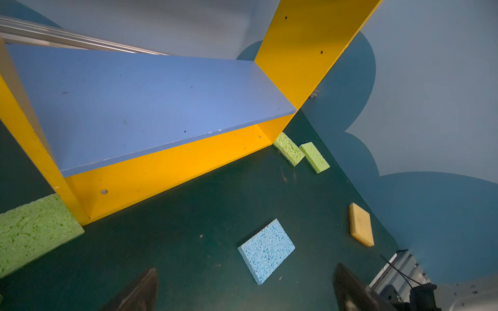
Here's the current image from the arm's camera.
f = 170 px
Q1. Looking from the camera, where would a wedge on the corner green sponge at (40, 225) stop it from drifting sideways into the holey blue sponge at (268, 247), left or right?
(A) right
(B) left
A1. (A)

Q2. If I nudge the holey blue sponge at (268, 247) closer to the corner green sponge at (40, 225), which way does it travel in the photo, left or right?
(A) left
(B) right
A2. (A)

